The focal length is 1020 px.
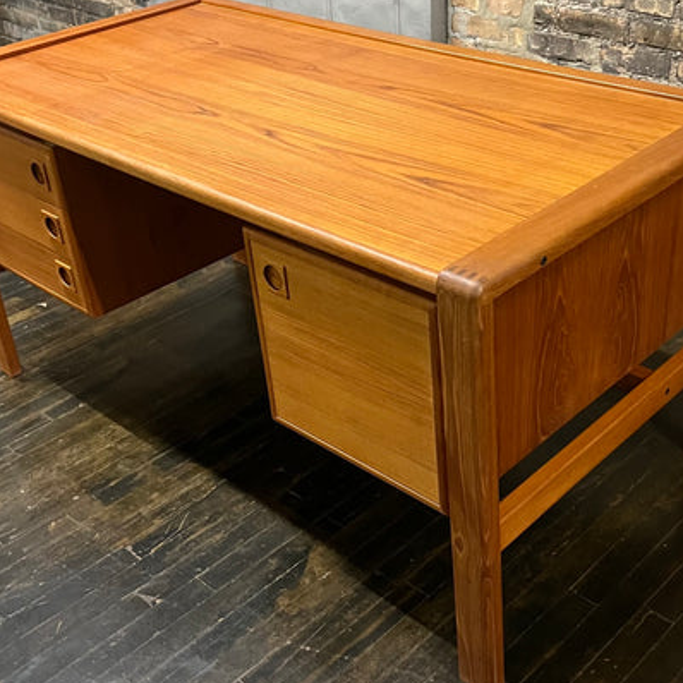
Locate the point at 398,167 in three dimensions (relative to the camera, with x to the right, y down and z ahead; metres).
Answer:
(0.08, -0.25, 1.46)

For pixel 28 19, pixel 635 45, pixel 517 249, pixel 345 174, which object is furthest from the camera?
pixel 28 19

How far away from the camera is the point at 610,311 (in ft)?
4.84

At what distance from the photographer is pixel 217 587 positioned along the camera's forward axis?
5.81ft

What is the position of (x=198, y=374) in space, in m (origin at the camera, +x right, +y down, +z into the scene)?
(-0.33, 0.08, 2.36)

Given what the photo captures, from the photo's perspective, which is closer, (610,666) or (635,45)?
(610,666)

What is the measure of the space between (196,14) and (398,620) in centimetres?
141

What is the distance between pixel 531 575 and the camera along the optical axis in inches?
68.3

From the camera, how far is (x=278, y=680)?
158 centimetres

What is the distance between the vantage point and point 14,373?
94.8 inches

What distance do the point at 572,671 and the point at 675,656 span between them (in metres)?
0.16

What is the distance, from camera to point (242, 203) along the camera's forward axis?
1.40 m

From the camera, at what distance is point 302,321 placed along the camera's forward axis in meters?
1.48

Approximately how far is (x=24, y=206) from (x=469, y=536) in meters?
1.15

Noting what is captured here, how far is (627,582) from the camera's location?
5.58 ft

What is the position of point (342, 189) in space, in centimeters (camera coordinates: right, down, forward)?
(0, -21, 141)

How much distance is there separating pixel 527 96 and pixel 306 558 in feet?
2.90

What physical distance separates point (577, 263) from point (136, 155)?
2.28 ft

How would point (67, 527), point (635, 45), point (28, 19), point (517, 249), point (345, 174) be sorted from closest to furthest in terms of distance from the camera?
point (517, 249) → point (345, 174) → point (67, 527) → point (635, 45) → point (28, 19)

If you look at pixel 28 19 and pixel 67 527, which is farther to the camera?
pixel 28 19

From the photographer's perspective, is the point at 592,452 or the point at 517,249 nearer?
the point at 517,249

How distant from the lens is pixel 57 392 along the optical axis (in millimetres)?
2341

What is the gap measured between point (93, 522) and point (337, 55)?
100cm
